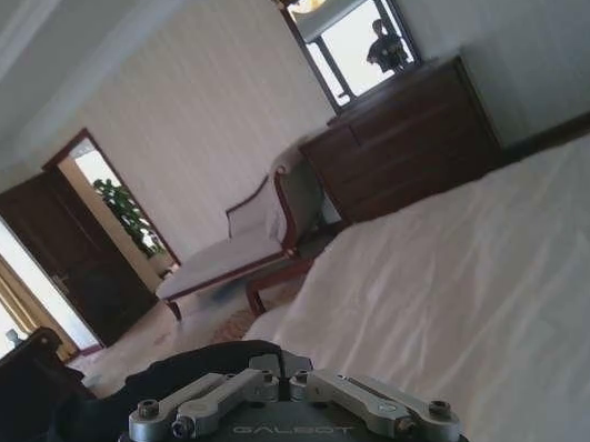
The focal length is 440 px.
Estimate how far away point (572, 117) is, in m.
2.827
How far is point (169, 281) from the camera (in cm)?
405.5
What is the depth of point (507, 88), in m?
2.888
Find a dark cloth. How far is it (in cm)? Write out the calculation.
Pixel: (387, 52)
Edge pixels: (376, 40), (401, 65)
Apparent size = sqrt((401 - 376)^2 + (65 - 40)^2) = 35 px
True size ≈ 24.0 cm
Distance = focal length * true size / apparent size = 440 * 24.0 / 35 = 301.7 cm
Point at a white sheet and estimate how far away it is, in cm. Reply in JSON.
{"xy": [473, 299], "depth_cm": 90.9}
